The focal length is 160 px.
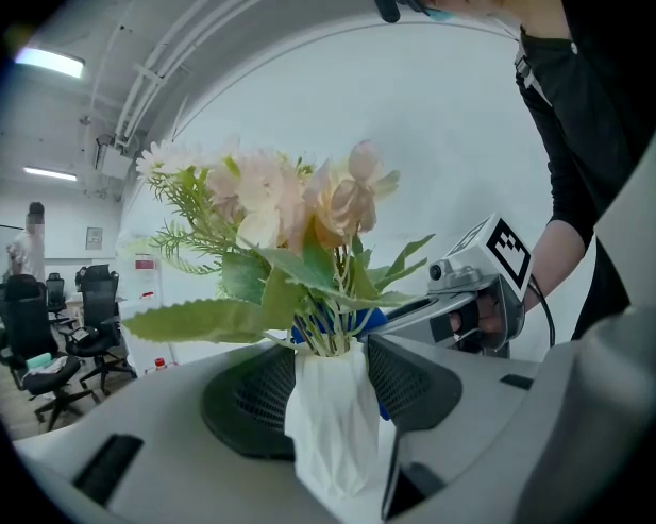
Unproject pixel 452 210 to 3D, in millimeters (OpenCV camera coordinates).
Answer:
(281, -116, 300)

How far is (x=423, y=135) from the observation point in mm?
312

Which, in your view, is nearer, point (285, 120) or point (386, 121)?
point (386, 121)

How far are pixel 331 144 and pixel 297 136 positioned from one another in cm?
13.1

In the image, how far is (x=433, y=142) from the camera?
0.305 meters

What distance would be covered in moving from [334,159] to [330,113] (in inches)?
7.44

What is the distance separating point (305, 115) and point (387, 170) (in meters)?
0.352

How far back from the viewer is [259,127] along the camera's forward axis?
0.484 m

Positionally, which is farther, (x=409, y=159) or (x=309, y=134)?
(x=309, y=134)

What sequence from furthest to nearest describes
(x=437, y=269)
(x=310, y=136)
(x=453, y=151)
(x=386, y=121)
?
1. (x=310, y=136)
2. (x=386, y=121)
3. (x=453, y=151)
4. (x=437, y=269)

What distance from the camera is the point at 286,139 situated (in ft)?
1.447

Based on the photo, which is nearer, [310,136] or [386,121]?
[386,121]

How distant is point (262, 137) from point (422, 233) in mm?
619

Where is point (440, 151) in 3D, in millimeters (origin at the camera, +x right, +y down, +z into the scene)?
(279, -275, 301)

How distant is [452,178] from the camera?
29.6 centimetres

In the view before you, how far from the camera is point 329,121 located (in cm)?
39.3

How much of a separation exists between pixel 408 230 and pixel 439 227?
0.233 feet

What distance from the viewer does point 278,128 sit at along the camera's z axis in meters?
0.454

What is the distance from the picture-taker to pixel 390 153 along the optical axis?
34.2 cm

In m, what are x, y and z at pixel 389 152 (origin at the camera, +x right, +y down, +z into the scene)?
(0.155, -0.276, 0.343)

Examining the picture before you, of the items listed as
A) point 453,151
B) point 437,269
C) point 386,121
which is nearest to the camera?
point 437,269

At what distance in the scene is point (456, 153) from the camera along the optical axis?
0.287 meters

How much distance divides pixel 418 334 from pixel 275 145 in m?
0.618
